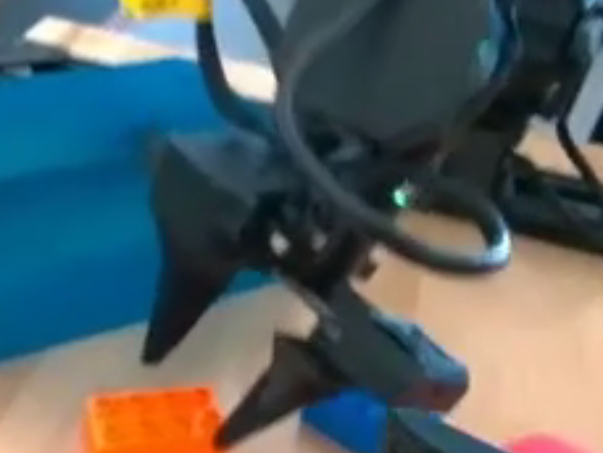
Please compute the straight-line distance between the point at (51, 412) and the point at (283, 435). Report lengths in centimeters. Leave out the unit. 11.5
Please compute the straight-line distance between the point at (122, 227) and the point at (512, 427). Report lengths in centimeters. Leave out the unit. 25.2
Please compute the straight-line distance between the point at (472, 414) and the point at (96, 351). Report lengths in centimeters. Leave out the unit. 20.1
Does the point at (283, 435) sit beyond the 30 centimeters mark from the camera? Yes
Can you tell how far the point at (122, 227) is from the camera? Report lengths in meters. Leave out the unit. 0.535
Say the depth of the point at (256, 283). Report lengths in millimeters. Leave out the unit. 514
